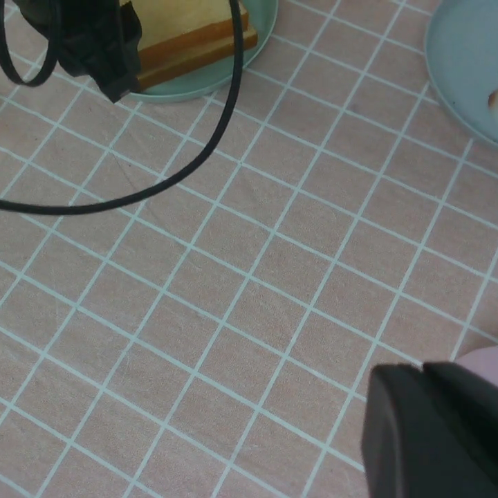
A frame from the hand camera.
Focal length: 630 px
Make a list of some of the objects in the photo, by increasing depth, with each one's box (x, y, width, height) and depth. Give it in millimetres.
- bread slice: [138, 26, 120, 65]; 501 mm
- green plate: [129, 0, 149, 103]; 509 mm

